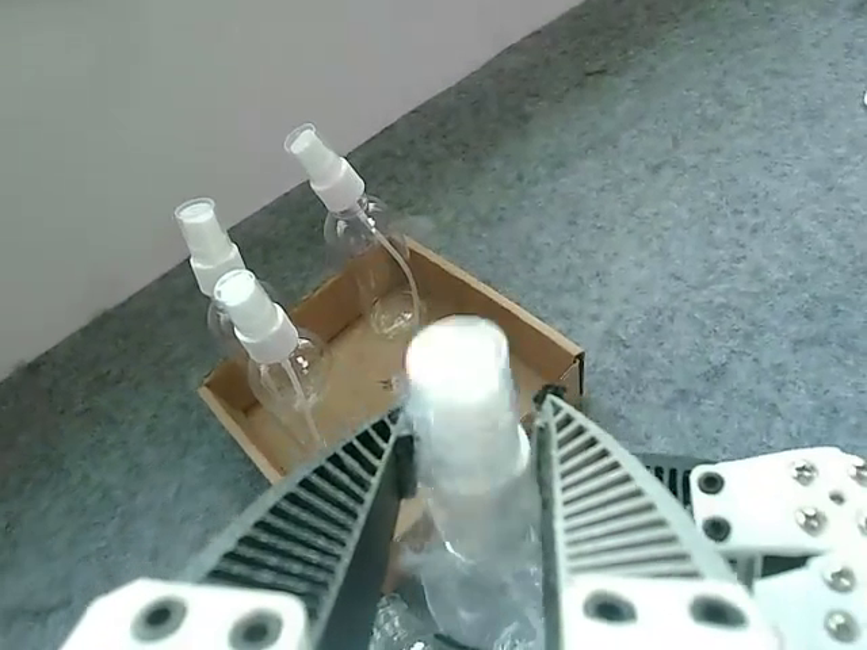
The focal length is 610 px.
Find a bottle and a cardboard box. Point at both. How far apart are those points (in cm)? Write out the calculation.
Bottle: at (362, 237), depth ≈ 33.1 cm
Cardboard box: at (369, 359), depth ≈ 37.5 cm
Difference across the image ≈ 6.9 cm
Depth difference = 37.5 - 33.1 = 4.4 cm
Straight-line distance = √(difference across the image² + depth difference²) = √(6.9² + 4.4²) = 8.2 cm
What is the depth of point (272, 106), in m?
0.46
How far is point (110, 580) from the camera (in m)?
0.33
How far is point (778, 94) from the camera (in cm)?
45.0
